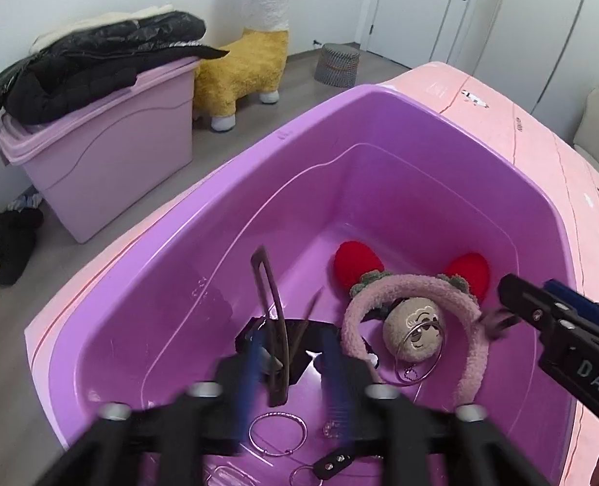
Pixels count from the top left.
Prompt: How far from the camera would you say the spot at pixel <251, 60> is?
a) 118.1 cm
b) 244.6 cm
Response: a

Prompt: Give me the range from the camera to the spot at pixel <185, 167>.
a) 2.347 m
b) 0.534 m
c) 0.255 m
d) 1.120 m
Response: d

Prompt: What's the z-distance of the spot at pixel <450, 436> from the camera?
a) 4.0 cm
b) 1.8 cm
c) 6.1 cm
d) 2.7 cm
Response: c

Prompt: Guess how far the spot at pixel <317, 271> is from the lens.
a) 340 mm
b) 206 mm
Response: a

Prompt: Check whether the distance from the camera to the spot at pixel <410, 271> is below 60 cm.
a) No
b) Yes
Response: b

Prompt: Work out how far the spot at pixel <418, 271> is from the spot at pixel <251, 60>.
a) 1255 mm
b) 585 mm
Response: a

